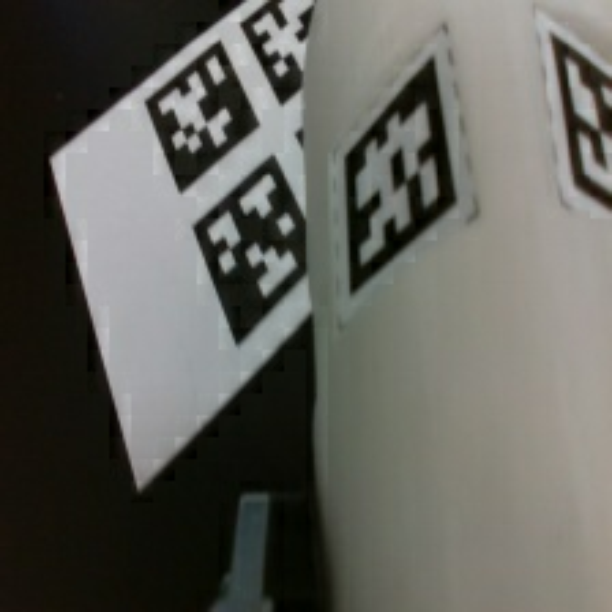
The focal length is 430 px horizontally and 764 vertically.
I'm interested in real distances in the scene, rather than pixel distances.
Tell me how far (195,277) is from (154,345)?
0.086ft

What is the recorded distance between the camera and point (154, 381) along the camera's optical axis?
0.195m

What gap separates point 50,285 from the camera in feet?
0.697

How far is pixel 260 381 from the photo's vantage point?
0.193 meters

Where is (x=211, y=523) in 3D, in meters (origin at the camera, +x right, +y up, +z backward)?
(-0.040, -0.051, -0.177)

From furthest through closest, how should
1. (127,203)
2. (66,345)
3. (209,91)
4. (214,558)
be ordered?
1. (209,91)
2. (127,203)
3. (66,345)
4. (214,558)

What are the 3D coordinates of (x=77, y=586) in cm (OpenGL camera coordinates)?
(-9.2, -6.4, -17.2)

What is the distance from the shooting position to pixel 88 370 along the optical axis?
0.650 feet

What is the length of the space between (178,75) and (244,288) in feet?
0.310

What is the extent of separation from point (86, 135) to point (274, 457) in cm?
15.2

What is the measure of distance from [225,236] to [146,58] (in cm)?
9.2

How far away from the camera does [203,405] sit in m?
0.191

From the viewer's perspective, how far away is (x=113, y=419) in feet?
0.626

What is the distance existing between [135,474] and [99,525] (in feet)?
0.056

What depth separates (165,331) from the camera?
20.2 cm

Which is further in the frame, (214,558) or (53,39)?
(53,39)

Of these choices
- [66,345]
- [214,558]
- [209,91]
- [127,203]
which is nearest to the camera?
[214,558]

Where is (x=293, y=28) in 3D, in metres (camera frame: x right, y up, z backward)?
(-0.010, 0.092, -0.258)

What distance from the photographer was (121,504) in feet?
0.591

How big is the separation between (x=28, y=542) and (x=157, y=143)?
0.407 ft

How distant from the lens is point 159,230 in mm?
219

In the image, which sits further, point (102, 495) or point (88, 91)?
point (88, 91)
